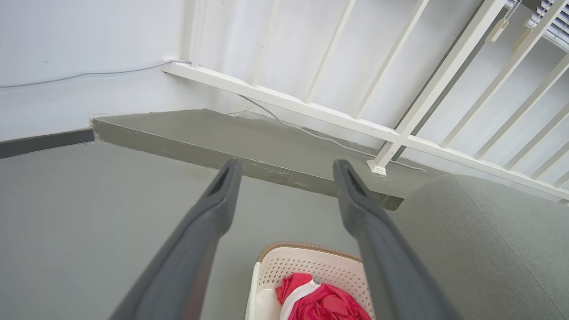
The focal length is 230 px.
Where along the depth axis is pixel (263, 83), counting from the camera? 96.3 cm.
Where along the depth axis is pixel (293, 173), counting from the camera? 77.2 cm.
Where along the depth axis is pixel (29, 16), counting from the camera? 40.6 cm.
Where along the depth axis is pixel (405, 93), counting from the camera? 101.4 cm.
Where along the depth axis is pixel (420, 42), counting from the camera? 88.5 cm.
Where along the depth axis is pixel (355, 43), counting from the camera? 88.2 cm.
